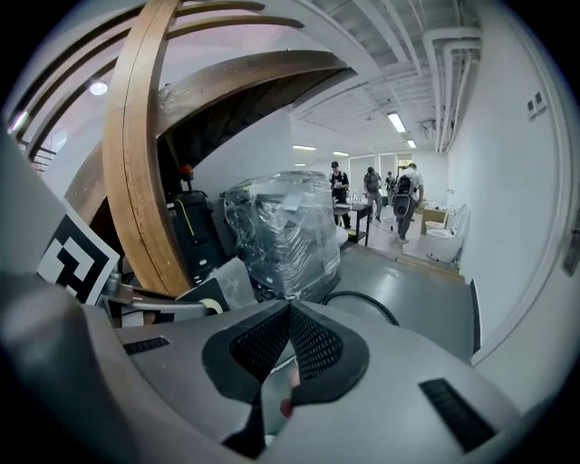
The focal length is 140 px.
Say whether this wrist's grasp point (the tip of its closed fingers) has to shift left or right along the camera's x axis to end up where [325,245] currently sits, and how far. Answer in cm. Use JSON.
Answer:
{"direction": "right", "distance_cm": 26.1}

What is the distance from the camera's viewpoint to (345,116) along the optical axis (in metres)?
2.31

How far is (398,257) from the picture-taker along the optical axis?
156.6cm

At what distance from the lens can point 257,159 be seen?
5.890 feet

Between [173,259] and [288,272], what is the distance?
599mm

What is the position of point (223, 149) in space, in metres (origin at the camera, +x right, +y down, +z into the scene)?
(-0.839, -1.056, 1.466)

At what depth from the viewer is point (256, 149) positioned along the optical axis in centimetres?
175.0

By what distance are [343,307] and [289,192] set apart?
995 millimetres

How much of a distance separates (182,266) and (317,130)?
13.486 feet

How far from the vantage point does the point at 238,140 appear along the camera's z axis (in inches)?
60.86

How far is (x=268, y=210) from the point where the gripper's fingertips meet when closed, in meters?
0.62

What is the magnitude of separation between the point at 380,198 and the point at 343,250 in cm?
266.0

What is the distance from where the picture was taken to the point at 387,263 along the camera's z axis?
145.9cm

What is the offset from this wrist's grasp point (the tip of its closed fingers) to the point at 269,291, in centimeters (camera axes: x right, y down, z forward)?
(-14.9, 38.2, 88.0)

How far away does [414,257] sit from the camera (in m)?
1.65

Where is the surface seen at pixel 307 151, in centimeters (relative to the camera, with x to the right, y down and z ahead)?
(58.2, -273.9, 414.7)

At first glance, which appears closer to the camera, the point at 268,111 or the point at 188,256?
the point at 188,256

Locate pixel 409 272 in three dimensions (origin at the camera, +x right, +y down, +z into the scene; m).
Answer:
(1.344, 0.434, 1.232)

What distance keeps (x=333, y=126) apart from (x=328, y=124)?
188 mm

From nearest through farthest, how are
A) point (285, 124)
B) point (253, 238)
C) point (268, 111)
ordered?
1. point (253, 238)
2. point (268, 111)
3. point (285, 124)

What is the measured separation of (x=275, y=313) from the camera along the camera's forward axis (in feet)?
0.29

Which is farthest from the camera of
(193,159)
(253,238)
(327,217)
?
(193,159)

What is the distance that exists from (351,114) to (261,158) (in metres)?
2.23

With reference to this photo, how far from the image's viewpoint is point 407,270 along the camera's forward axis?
49.71 inches

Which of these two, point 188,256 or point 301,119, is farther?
point 301,119

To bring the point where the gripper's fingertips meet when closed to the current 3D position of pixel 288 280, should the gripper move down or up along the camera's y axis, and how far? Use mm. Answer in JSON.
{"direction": "down", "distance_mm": 237}
